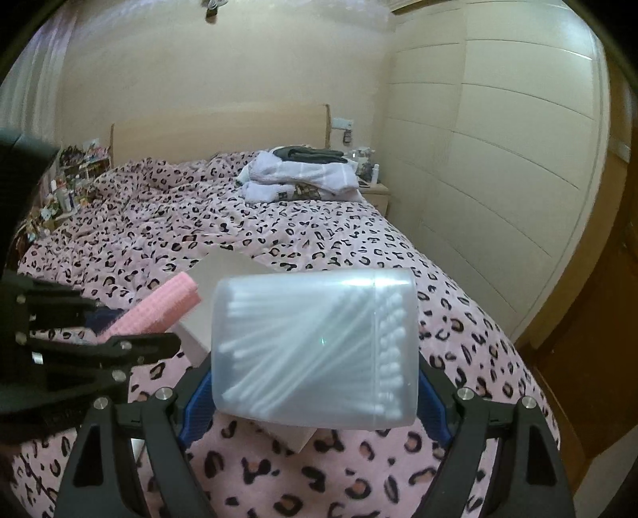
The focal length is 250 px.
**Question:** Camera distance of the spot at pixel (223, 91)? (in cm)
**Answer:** Estimated at 121.9 cm.

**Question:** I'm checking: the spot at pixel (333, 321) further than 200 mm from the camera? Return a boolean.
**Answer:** false

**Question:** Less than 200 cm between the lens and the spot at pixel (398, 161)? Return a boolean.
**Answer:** true

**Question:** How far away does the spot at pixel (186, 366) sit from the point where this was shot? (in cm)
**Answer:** I'd estimate 32.9 cm.

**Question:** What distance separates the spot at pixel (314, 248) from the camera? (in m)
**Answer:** The depth is 0.661 m.

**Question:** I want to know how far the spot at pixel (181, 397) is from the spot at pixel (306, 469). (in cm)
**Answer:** Approximately 27.3 cm.

